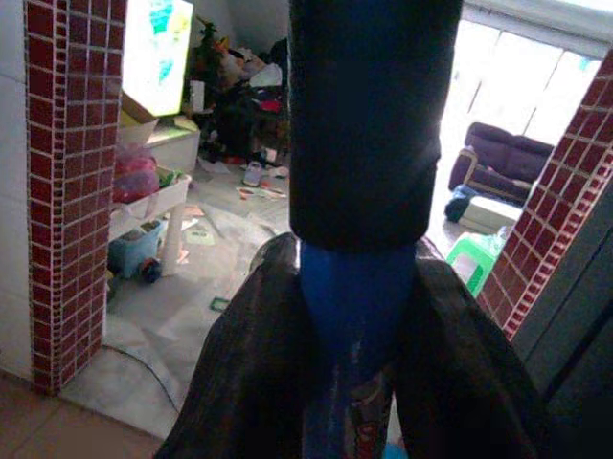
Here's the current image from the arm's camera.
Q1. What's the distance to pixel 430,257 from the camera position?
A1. 7.7 centimeters

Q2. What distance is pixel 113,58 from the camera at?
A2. 76.3 centimeters

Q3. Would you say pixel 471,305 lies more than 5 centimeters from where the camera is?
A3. Yes

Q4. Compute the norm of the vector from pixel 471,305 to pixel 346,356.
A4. 2.4 centimeters

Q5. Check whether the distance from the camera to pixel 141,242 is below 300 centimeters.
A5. Yes

